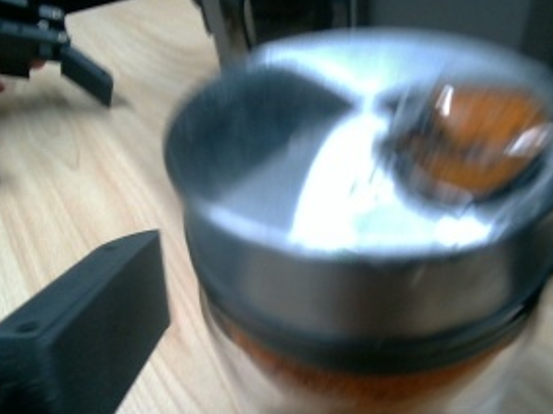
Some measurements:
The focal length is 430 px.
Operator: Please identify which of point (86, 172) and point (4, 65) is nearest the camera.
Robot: Point (86, 172)
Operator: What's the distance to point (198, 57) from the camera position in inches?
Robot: 15in
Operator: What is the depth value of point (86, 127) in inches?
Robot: 12in
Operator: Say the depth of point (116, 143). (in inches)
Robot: 11in
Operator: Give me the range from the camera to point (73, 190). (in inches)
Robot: 10in
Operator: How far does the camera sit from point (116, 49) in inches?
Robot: 16in
